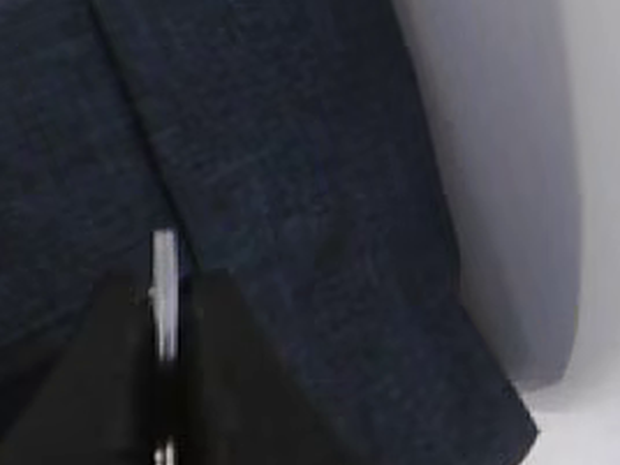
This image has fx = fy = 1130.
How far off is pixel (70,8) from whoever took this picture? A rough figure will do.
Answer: Approx. 17 cm
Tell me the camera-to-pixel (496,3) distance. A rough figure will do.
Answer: Approx. 22 cm
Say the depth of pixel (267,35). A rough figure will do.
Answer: Approx. 19 cm
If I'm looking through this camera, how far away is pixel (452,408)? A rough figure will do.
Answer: Approx. 21 cm
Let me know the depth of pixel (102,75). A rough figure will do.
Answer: Approx. 18 cm
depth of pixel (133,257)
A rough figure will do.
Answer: Approx. 18 cm
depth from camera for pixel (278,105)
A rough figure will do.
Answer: Approx. 19 cm
